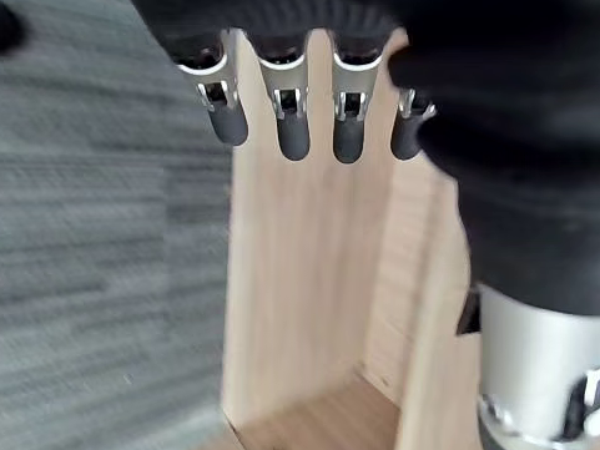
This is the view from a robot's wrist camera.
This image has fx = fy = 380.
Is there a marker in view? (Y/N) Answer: N
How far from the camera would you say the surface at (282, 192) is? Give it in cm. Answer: About 68.3 centimetres
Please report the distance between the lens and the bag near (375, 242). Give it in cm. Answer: I can't find the bag in this picture.
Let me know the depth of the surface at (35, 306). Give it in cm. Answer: About 57.3 centimetres
